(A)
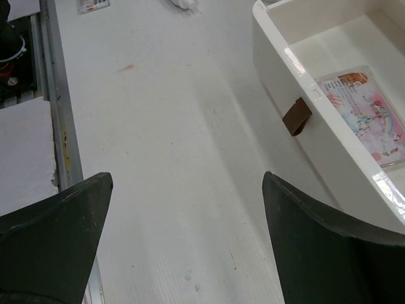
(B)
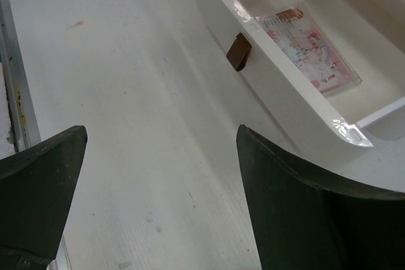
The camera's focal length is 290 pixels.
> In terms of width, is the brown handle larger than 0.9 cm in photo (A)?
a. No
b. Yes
b. Yes
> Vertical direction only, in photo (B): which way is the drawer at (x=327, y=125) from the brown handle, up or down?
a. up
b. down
b. down
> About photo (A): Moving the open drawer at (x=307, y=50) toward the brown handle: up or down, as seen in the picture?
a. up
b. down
b. down
